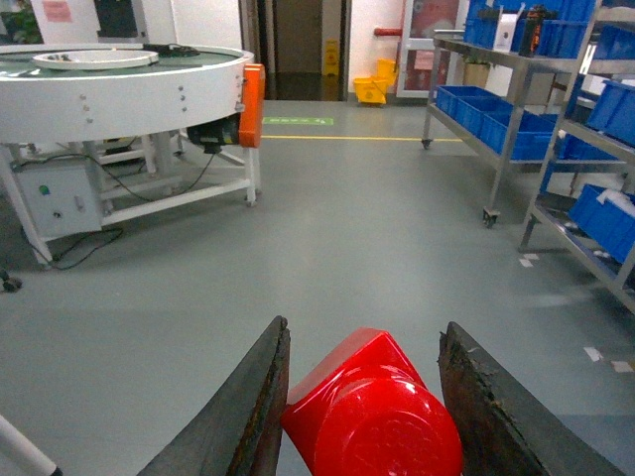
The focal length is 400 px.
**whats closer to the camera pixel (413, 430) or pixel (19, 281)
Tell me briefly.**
pixel (413, 430)

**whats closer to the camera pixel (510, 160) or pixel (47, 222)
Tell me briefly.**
pixel (47, 222)

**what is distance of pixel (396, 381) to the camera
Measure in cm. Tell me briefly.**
Looks like 8.0 cm.

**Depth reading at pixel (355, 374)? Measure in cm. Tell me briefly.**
8.5 cm.

